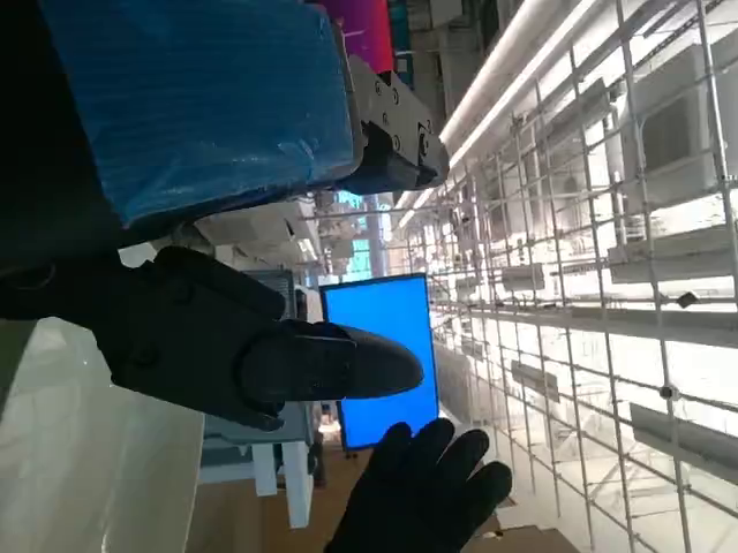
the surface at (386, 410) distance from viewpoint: 148.4 cm
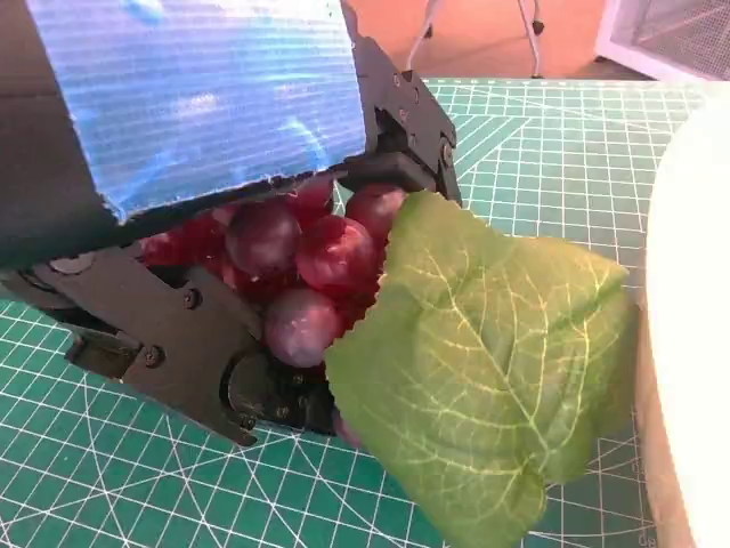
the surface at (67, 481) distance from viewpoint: 13.5 cm
